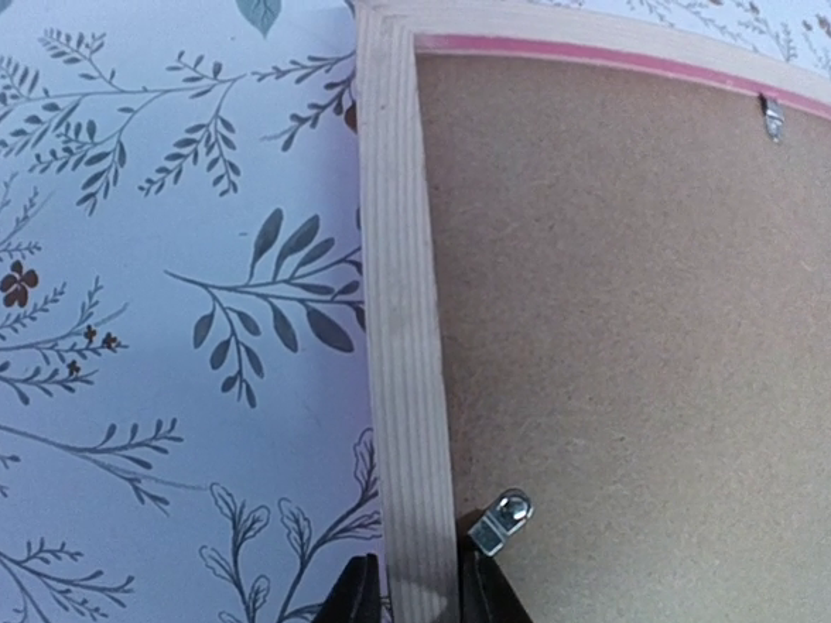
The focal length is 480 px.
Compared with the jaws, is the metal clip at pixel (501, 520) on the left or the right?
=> right
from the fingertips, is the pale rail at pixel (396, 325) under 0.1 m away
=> yes
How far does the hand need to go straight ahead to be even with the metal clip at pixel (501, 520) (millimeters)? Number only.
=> 13
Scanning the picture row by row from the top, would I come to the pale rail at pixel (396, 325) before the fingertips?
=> yes
